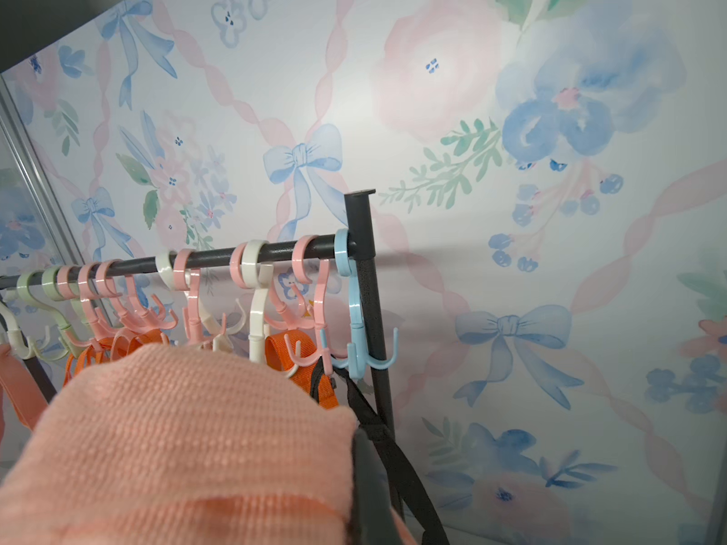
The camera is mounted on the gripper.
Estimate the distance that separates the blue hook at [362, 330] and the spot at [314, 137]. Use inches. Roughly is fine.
12 inches or so.
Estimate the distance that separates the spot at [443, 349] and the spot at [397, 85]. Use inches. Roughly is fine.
14 inches or so.
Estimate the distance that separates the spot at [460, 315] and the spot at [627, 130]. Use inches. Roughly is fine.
11 inches or so.
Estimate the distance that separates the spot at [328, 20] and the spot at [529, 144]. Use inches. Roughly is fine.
11 inches or so.
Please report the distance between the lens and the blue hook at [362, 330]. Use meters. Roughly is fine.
Looks like 0.26 meters.
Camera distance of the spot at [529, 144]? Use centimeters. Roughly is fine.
Depth: 36 centimeters.
